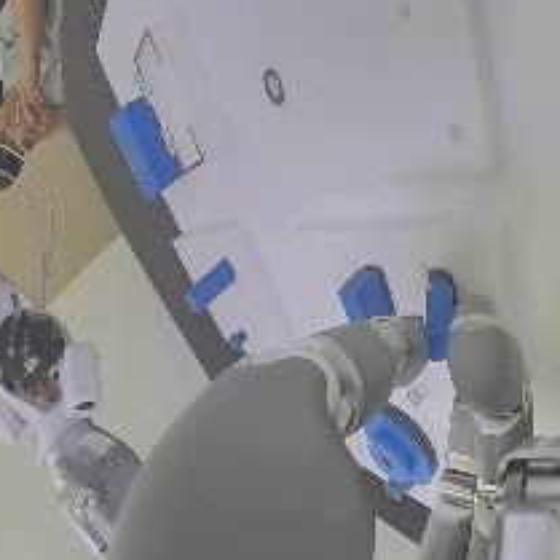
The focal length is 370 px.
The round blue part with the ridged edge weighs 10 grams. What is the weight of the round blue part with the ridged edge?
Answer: 10 grams
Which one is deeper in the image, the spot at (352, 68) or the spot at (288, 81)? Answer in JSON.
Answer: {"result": "spot at (288, 81)"}
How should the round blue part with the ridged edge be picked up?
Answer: Grip it gently by opposite sides of its rim and lift it straight up.
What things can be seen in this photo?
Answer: Several blue parts on a white surface, grey and white robot arms, and part of a person with their hands together.
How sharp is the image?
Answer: Rather soft and blurry
